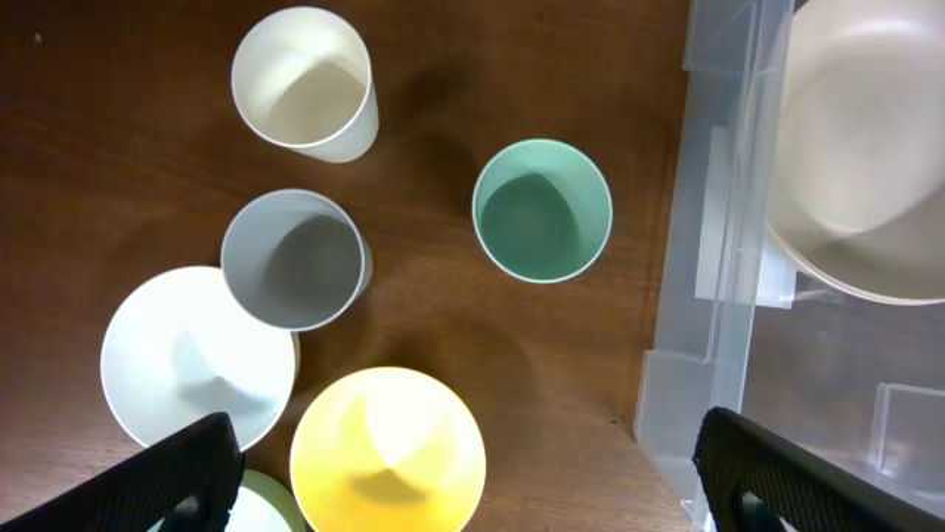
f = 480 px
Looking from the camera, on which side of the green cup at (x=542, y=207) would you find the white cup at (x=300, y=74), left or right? left
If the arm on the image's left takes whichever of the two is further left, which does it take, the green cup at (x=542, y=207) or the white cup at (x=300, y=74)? the white cup
